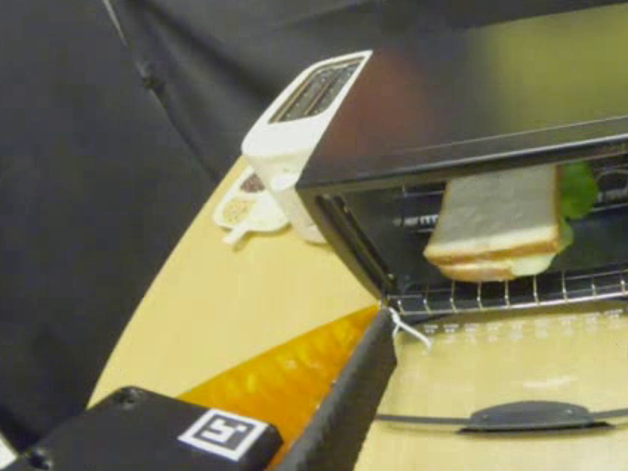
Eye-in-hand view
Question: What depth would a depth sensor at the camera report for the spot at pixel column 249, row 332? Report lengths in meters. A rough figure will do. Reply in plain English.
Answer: The depth is 0.51 metres.

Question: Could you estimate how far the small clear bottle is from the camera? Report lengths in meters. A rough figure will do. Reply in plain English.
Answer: I can't see the small clear bottle here.

